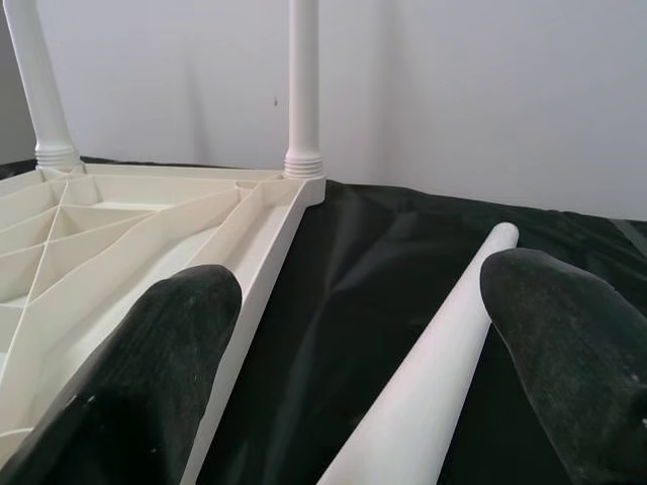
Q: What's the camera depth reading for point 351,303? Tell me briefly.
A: In this image, the depth of point 351,303 is roughly 28.1 cm.
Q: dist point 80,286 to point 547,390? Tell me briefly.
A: Between point 80,286 and point 547,390, the distance is 25.6 cm.
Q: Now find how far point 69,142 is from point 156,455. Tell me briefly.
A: The vector from point 156,455 to point 69,142 has a length of 48.3 cm.
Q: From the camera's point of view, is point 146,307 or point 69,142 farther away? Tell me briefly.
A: Between point 146,307 and point 69,142, the one that lies farther from the camera is point 69,142.
